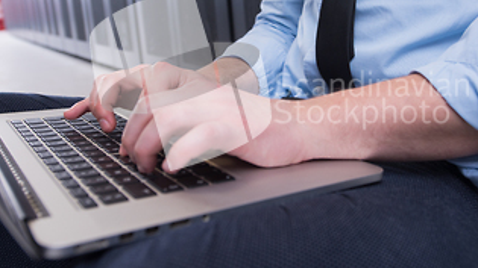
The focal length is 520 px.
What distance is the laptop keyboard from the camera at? Somewhere near 50.3 cm.
